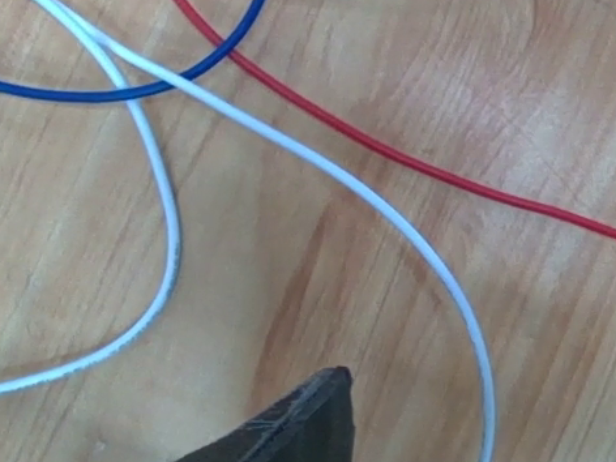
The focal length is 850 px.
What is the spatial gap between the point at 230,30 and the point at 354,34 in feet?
0.07

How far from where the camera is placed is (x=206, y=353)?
0.17 metres

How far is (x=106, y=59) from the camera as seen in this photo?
0.533 feet

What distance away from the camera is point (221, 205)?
163mm

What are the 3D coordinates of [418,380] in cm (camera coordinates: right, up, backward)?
(2.1, -2.9, -16.1)

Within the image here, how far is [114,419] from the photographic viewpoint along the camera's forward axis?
0.17m

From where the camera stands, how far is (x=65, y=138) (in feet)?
0.54

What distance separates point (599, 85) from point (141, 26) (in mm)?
83

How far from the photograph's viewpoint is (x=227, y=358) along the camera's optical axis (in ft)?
0.54

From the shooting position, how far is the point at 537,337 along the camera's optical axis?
158mm

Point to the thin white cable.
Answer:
[320,161]

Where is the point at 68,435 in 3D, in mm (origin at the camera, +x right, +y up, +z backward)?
(-43, -38, -168)

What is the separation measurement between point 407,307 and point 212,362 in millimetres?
38

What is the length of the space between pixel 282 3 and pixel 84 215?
0.170ft

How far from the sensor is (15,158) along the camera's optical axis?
0.544 feet
